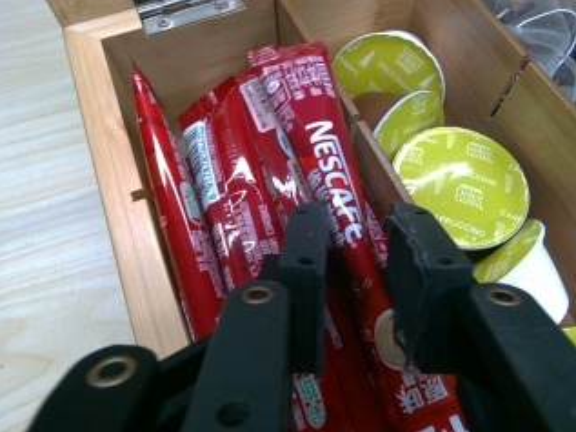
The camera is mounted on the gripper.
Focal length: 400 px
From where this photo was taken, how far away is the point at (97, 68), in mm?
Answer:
141 millimeters
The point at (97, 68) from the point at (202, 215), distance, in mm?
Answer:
71 millimeters
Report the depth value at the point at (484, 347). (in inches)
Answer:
2.3 inches
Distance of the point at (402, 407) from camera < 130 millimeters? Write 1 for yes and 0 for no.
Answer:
1
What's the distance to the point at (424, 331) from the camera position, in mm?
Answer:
70 millimeters
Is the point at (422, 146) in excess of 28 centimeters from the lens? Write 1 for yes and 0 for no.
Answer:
0
